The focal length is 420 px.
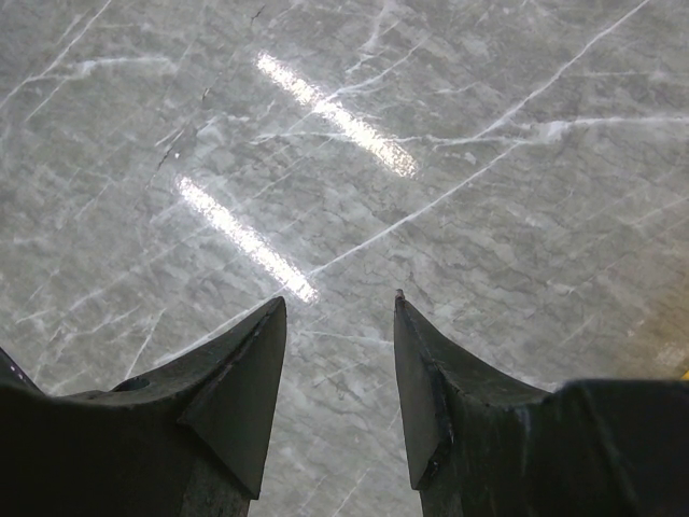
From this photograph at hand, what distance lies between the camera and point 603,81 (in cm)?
26.8

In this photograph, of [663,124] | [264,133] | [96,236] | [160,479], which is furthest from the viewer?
[96,236]

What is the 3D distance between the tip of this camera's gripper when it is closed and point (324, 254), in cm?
16.8

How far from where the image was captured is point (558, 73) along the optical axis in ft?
0.900

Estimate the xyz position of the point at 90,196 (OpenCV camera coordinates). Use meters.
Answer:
(-0.229, -0.052, 0.366)

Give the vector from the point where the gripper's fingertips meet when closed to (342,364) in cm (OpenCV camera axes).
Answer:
(-0.2, 6.2, 16.5)

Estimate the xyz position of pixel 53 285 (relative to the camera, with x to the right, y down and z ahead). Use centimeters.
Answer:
(-27.1, 2.7, 37.9)

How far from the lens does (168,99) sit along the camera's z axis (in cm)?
34.5

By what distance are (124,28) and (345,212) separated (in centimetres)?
25.1

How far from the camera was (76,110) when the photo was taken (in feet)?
1.207

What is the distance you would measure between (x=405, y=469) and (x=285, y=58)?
317mm

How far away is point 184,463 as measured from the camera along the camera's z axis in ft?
0.209

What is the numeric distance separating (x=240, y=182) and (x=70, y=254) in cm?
17.8

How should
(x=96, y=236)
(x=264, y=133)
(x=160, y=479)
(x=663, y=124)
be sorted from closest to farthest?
(x=160, y=479) → (x=663, y=124) → (x=264, y=133) → (x=96, y=236)

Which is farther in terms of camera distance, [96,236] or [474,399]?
[96,236]

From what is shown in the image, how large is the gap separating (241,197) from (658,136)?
28.8cm

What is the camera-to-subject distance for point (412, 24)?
11.65 inches

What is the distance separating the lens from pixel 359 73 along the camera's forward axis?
0.306 meters

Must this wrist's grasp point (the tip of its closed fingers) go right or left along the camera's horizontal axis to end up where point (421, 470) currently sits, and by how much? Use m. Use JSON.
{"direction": "right", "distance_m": 0.020}

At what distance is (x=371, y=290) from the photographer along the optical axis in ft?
1.010

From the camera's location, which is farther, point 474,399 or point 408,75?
point 408,75

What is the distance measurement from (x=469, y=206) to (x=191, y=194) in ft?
0.716

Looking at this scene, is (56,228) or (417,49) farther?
(56,228)

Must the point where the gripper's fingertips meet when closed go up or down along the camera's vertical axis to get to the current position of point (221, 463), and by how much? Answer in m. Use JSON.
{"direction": "down", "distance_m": 0.021}

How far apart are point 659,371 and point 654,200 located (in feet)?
0.352

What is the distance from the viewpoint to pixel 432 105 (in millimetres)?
294

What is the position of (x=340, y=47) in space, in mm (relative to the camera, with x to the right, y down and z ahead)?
(-9, -153, 309)
